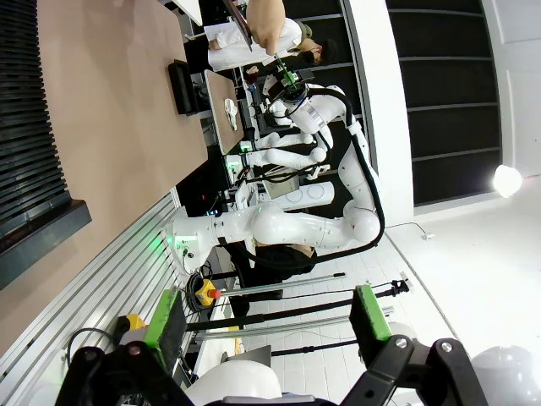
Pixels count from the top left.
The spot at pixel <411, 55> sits 423 centimeters from the camera.
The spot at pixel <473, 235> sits 402 centimeters from the camera.
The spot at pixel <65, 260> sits 34 centimeters from the camera.
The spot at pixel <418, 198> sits 512 centimeters from the camera.
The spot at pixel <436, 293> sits 319 centimeters from the camera.
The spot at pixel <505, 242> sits 361 centimeters from the camera.
